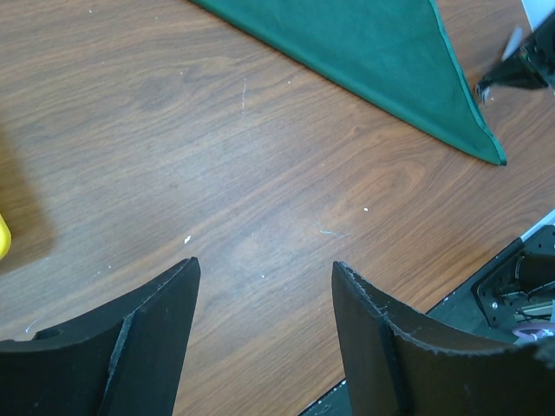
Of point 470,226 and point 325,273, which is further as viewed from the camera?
point 470,226

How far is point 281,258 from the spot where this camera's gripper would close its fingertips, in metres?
0.226

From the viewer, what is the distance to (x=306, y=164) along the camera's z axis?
0.389 metres

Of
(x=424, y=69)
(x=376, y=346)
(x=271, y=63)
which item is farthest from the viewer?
(x=424, y=69)

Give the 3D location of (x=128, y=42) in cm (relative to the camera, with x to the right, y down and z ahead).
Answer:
(-15.0, -16.3, 32.5)

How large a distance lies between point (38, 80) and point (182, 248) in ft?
0.643

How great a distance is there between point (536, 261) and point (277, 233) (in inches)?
14.82

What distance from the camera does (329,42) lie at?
0.404 metres

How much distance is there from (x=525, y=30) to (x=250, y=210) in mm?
556

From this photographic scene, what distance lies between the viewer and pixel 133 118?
32.3 centimetres

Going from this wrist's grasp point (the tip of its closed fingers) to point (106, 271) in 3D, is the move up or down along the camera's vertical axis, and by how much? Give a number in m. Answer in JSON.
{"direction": "down", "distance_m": 0.032}

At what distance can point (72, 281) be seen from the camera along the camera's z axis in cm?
29.8

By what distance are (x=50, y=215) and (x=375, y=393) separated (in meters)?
0.313

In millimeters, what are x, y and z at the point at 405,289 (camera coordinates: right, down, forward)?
(157, 101, 433)

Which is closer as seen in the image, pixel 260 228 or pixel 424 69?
pixel 260 228

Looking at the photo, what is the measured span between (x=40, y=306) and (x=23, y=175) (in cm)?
11.4

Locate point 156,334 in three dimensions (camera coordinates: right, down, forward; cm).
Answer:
(-3.6, 3.6, 9.6)

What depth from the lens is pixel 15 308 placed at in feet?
0.923

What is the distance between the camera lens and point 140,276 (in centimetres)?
31.8

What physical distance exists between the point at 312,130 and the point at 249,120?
76mm

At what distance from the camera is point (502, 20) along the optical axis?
530 mm

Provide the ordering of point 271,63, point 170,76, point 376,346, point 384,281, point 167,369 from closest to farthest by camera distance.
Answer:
point 376,346 → point 167,369 → point 170,76 → point 271,63 → point 384,281

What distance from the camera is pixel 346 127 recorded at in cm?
41.1

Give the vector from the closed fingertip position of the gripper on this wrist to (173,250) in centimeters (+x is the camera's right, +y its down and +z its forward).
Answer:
(-10.0, 1.5, 18.2)

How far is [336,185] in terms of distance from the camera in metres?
0.402

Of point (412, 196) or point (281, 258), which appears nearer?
point (281, 258)

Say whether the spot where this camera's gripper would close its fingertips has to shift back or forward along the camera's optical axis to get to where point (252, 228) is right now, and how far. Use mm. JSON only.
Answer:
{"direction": "forward", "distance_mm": 213}
